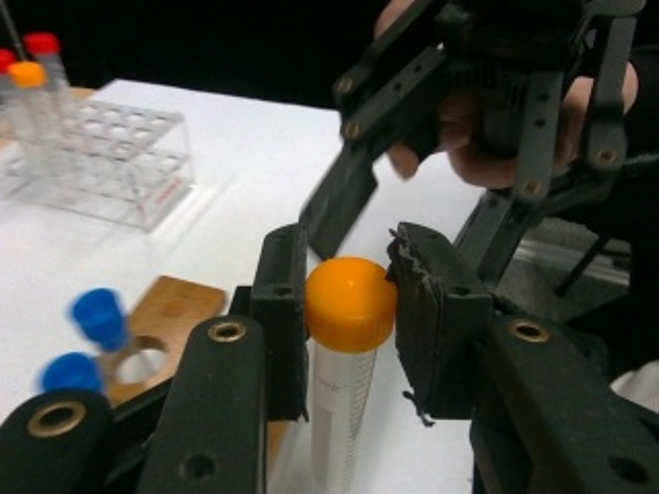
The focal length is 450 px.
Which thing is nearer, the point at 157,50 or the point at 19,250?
the point at 19,250

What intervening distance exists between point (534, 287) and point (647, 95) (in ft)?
3.65

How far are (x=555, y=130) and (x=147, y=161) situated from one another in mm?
332

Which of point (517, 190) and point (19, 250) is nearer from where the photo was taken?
point (517, 190)

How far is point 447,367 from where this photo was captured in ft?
0.23

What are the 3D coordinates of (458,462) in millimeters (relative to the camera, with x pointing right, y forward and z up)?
(67, 236, -113)

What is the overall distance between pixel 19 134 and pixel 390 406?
34.5 cm

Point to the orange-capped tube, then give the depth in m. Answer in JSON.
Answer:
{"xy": [347, 357], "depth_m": 0.100}

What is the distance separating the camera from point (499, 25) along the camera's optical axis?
0.16 m

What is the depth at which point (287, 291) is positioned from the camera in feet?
0.24

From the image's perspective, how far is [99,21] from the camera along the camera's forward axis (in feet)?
3.70

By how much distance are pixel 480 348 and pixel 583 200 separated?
10.0 centimetres

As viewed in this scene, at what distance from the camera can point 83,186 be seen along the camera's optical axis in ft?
1.19

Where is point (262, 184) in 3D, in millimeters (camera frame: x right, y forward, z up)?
(-65, 428, 60)

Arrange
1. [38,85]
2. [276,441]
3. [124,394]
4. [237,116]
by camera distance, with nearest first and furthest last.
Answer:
[124,394], [276,441], [38,85], [237,116]

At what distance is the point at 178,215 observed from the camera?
385 millimetres

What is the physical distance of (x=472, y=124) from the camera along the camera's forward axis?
0.21 metres

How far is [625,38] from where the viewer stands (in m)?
0.15
